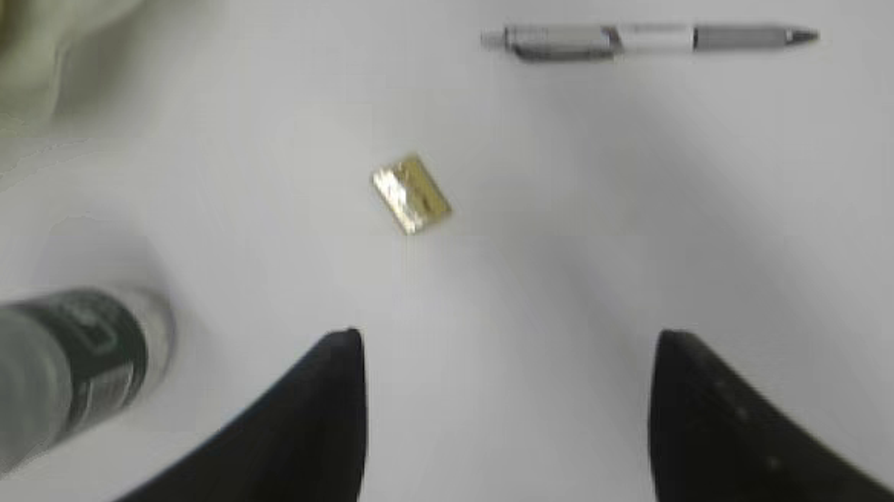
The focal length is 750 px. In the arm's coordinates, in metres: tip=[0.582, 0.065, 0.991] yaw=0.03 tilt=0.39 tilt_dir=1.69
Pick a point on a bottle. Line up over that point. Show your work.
Bottle: pixel (83, 352)
Where the gripper would land: (515, 271)
Error right in the picture ≈ -0.154 m
Error up in the picture ≈ -0.023 m
Picture right, in the arm's axes = (cos(yaw), sin(yaw)) = (cos(0.03), sin(0.03)) = (1.000, 0.030)
Picture up, in the arm's axes = (-sin(yaw), cos(yaw)) = (-0.030, 1.000)
Move = error right * picture right + error up * picture up = -0.154 * (1.000, 0.030) + (-0.023) * (-0.030, 1.000) = (-0.153, -0.028) m
Goal = tip + move = (0.582, 0.065) + (-0.153, -0.028) = (0.429, 0.037) m
Length of the move = sqrt((-0.153)^2 + (-0.028)^2) = 0.156 m
Lined up before moving (within 0.02 m)? 0.156 >= 0.02, so no
